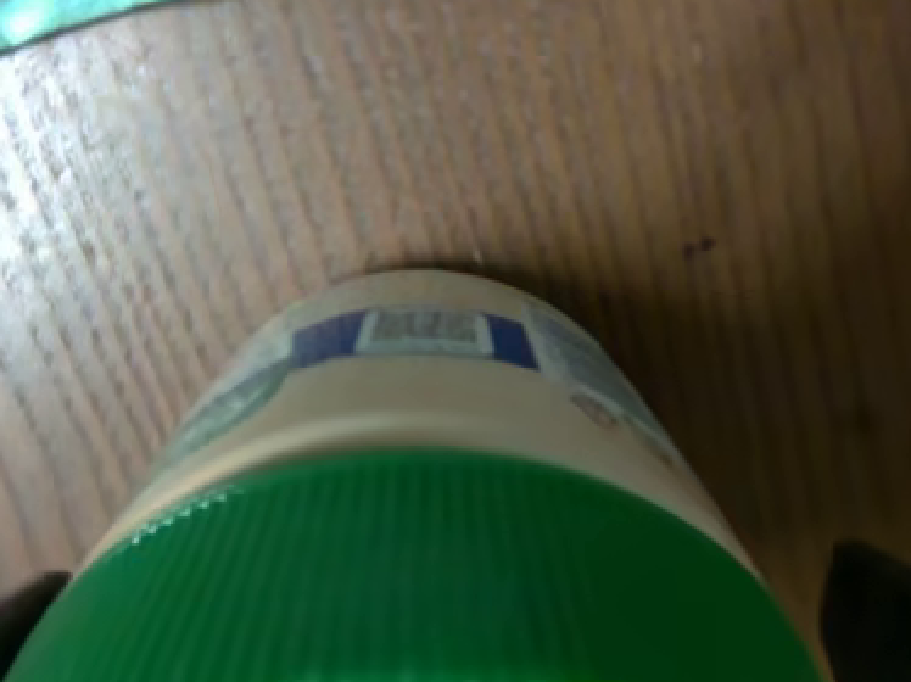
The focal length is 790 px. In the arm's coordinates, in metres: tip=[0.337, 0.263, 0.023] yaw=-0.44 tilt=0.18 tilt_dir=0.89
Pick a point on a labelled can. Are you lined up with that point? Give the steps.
Labelled can: at (420, 580)
Spot straight below the gripper: (427, 507)
Offset right in the image ≈ -0.002 m
Offset up in the image ≈ 0.027 m (measured in the arm's xy plane; from this camera angle, the point appears below the landing spot)
Image right, in the arm's axes = (cos(yaw), sin(yaw)) = (cos(-0.44), sin(-0.44)) = (0.905, -0.426)
Image up, in the arm's axes = (-sin(yaw), cos(yaw)) = (0.426, 0.905)
Move = offset right × image right + offset up × image up = -0.002 × (0.905, -0.426) + 0.027 × (0.426, 0.905) = (0.010, 0.025) m
Goal = tip + move = (0.337, 0.263) + (0.010, 0.025) = (0.347, 0.288) m
Distance to move = √(0.010² + 0.025²) = 0.027 m
Lined up (within 0.02 m)? 0.027 ≥ 0.02, so no
